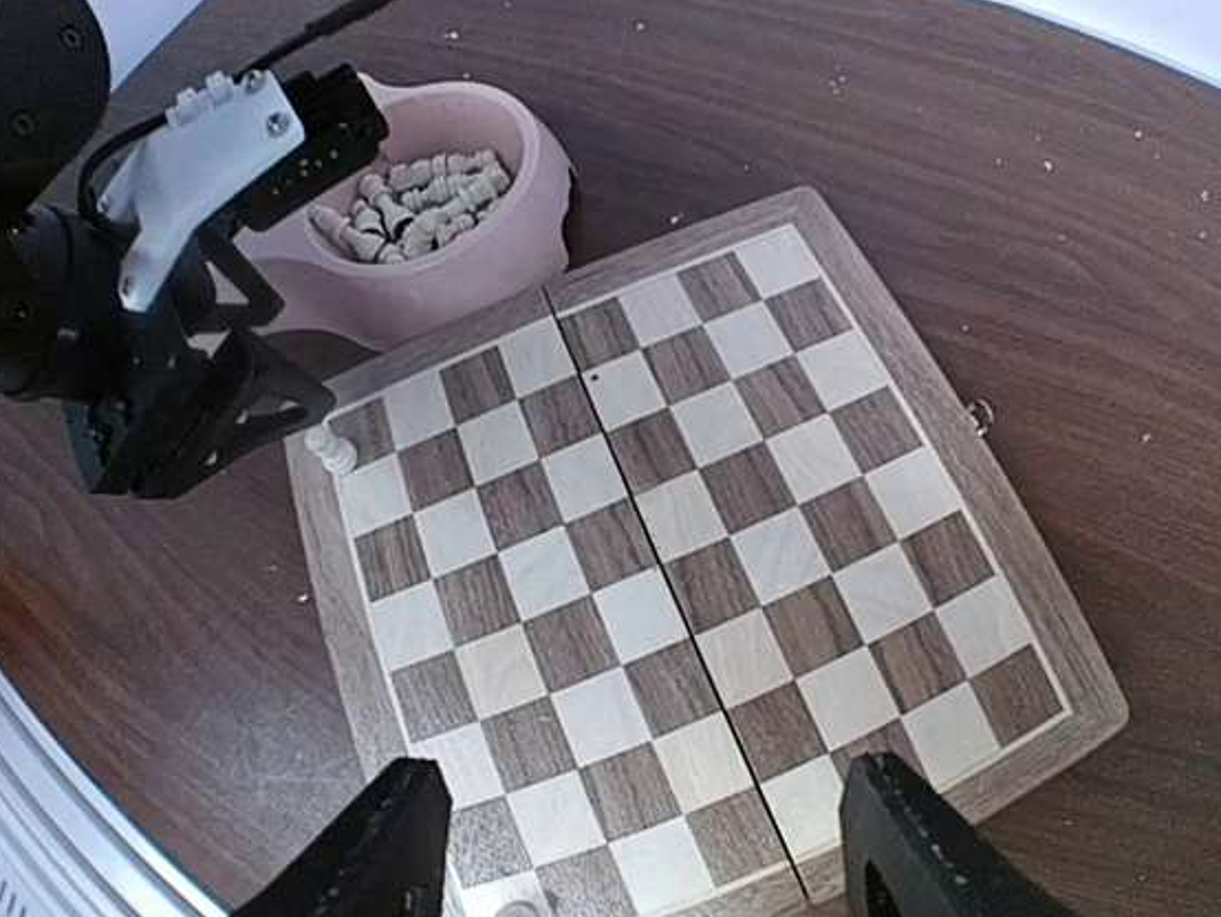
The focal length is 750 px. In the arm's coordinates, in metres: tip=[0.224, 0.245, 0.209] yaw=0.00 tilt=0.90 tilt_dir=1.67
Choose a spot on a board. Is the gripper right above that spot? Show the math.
Board: pixel (673, 543)
Where the gripper would land: (709, 775)
Error right in the image ~ -0.010 m
Error up in the image ~ 0.090 m
Image right, in the arm's axes = (cos(yaw), sin(yaw)) = (cos(0.00), sin(0.00)) = (1.000, 0.000)
Image up, in the arm's axes = (-sin(yaw), cos(yaw)) = (0.000, 1.000)
Move = error right * image right + error up * image up = -0.010 * (1.000, 0.000) + 0.090 * (0.000, 1.000) = (-0.010, 0.090) m
Goal = tip + move = (0.224, 0.245) + (-0.010, 0.090) = (0.214, 0.335) m
Length of the move = sqrt((-0.010)**2 + 0.090**2) = 0.091 m
Lined up (within 0.02 m)? 0.091 >= 0.02, so no
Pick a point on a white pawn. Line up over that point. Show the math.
White pawn: pixel (329, 448)
Where the gripper would land: (709, 775)
Error right in the image ~ -0.153 m
Error up in the image ~ 0.131 m
Image right, in the arm's axes = (cos(yaw), sin(yaw)) = (cos(0.00), sin(0.00)) = (1.000, 0.000)
Image up, in the arm's axes = (-sin(yaw), cos(yaw)) = (0.000, 1.000)
Move = error right * image right + error up * image up = -0.153 * (1.000, 0.000) + 0.131 * (0.000, 1.000) = (-0.153, 0.131) m
Goal = tip + move = (0.224, 0.245) + (-0.153, 0.131) = (0.071, 0.376) m
Length of the move = sqrt((-0.153)**2 + 0.131**2) = 0.201 m
Lined up already (within 0.02 m)? 0.201 >= 0.02, so no
